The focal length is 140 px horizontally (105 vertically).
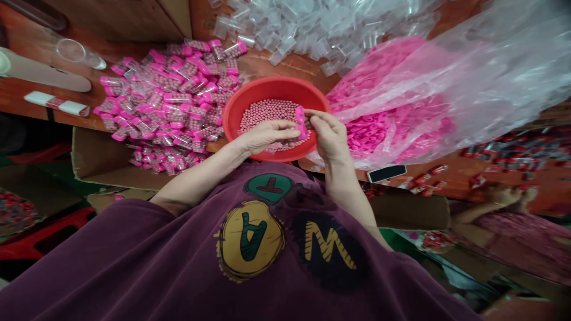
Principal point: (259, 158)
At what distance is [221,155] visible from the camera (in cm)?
26.9

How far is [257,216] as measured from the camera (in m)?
0.171

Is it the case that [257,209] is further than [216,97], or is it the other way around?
[216,97]

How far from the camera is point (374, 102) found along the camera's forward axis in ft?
1.287

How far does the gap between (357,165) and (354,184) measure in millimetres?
354

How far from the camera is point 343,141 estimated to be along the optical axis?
0.831 ft

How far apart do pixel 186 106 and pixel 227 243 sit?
44.1 cm

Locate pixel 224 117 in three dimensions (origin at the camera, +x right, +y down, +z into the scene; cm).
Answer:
(-10.3, -16.0, 41.3)

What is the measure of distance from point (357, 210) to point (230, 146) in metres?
0.293

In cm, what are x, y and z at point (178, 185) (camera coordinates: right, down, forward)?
(-15.0, 6.8, 26.1)

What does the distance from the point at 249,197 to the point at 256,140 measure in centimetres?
13.3

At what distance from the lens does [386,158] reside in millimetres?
496

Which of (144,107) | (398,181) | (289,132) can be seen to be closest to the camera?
(289,132)

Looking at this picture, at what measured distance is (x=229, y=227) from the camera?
142 mm

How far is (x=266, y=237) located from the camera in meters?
0.158

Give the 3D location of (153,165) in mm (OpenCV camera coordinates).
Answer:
(-595, 56, 793)

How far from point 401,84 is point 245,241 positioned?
0.574 meters

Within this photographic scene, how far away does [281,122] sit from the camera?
279 mm

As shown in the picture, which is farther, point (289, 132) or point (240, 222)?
point (289, 132)

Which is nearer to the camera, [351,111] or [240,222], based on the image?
[240,222]

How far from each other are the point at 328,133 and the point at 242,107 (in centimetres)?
33.7

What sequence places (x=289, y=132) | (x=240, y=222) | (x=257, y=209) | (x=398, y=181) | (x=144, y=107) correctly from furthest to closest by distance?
(x=398, y=181) → (x=144, y=107) → (x=289, y=132) → (x=257, y=209) → (x=240, y=222)

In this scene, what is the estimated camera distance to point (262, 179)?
0.791 ft
